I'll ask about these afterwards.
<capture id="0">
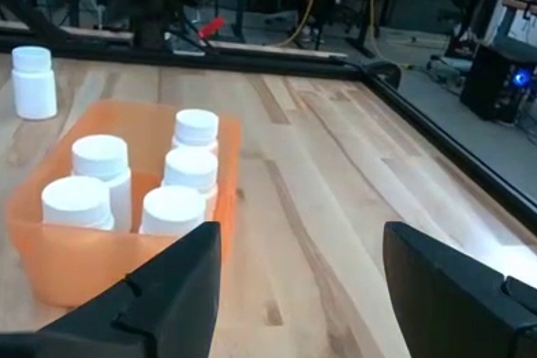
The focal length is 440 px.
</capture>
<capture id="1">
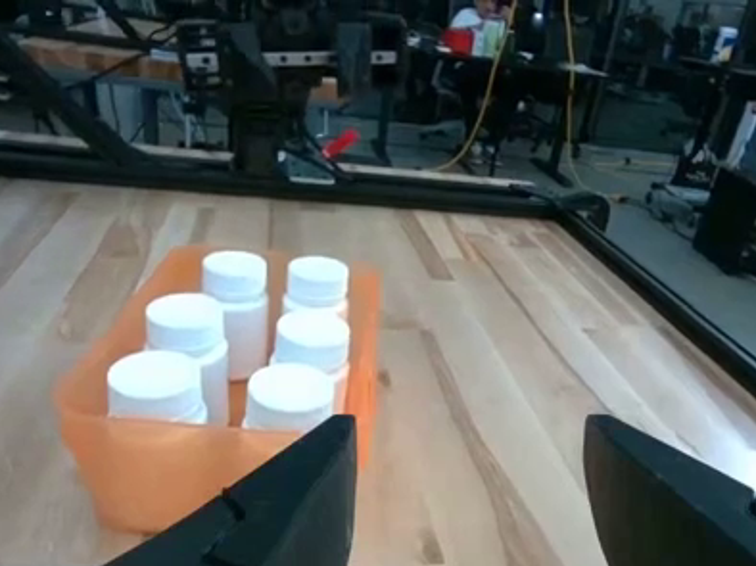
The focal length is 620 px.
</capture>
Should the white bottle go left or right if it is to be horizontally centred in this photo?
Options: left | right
right

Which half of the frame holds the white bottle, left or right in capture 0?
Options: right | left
left

